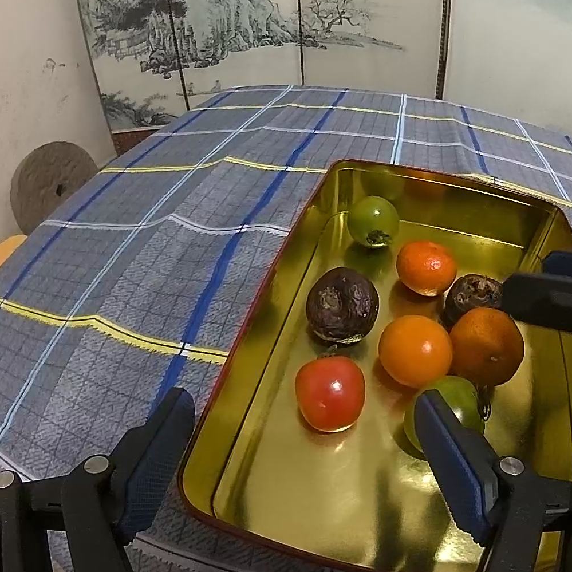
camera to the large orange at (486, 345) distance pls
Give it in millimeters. 150 millimeters.
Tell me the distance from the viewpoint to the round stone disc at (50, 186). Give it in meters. 1.148 meters.
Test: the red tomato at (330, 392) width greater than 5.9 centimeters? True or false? False.
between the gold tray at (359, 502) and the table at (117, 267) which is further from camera The table.
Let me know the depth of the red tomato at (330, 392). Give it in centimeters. 14.5 centimeters.
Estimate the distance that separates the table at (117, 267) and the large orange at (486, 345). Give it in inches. 9.8 inches.
